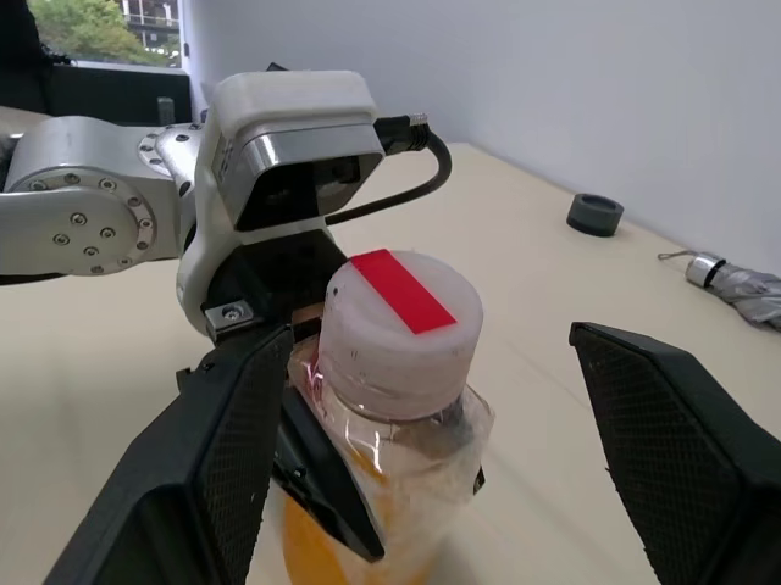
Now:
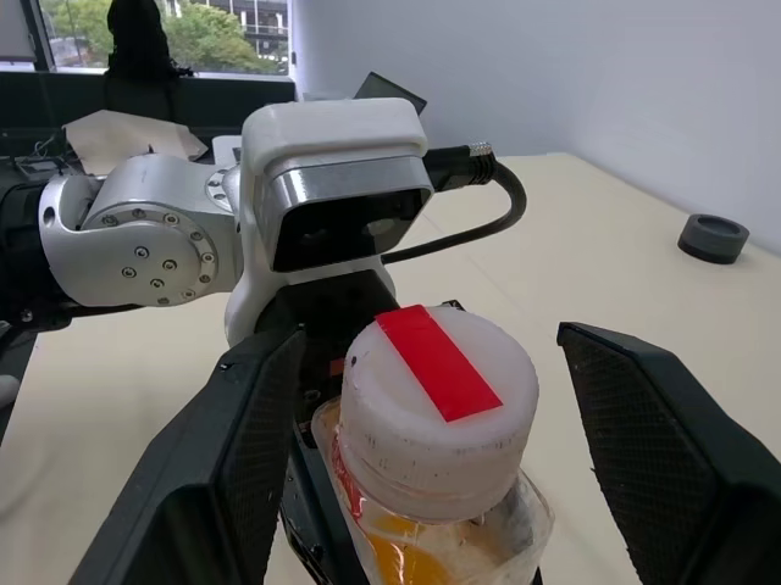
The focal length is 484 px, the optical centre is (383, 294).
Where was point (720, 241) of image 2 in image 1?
[601, 217]
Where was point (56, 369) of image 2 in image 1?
out of view
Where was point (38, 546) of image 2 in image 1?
out of view
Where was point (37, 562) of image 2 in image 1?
out of view
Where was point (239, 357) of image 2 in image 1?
on the gripper
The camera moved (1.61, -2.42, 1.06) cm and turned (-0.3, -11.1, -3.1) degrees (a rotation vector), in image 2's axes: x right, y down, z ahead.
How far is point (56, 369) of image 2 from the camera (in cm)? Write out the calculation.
Match in image 1: out of view, so can't triangulate
Estimated depth ≈ 32.7 cm
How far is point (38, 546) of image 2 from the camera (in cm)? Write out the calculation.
Match in image 1: out of view, so can't triangulate
Estimated depth ≈ 23.5 cm
